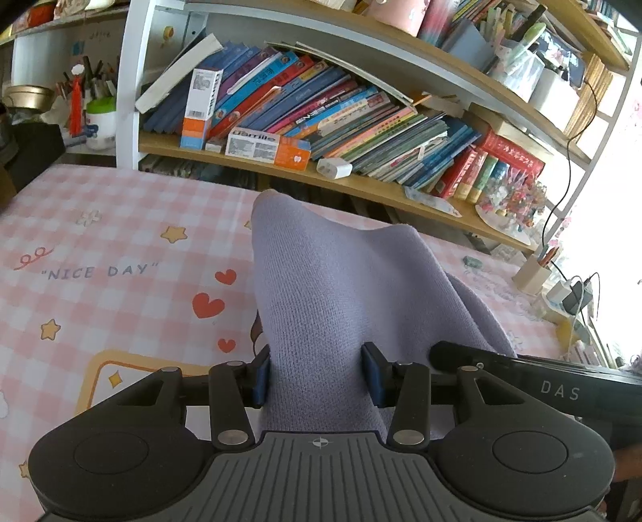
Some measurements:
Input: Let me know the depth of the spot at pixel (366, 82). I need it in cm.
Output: Approximately 44.3 cm.
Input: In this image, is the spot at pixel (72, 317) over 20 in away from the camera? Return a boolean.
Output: false
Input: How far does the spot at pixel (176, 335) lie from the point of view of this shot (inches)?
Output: Close to 10.1 in.
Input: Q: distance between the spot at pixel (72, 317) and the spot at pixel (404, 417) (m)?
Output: Around 0.313 m.
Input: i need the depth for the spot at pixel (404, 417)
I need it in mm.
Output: 67 mm.
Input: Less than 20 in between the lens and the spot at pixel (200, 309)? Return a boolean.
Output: true
